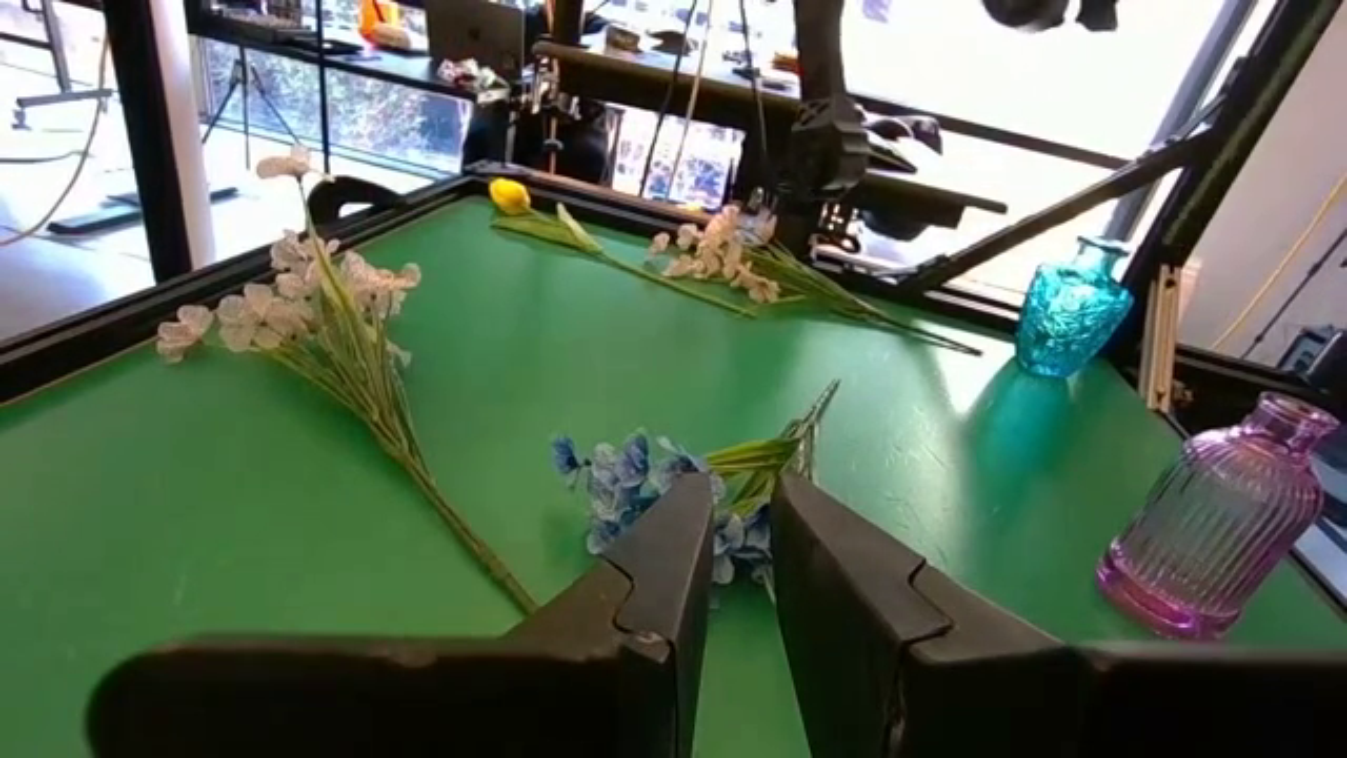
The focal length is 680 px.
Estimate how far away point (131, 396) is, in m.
0.370
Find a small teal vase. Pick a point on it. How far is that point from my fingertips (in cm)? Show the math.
Where the fingertips would meet: at (742, 505), depth ≈ 11.0 cm
Small teal vase: at (1078, 304), depth ≈ 63.0 cm
Forward = object depth - fingertip depth = 63.0 - 11.0 = 52.0 cm
Right of the fingertips ≈ 36.2 cm
Down from the fingertips ≈ -9.5 cm
Total distance = √(forward² + right² + down²) = √(52.0² + 36.2² + (-9.5)²) = 64.1 cm
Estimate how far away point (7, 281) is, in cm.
228.5
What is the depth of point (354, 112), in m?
2.668
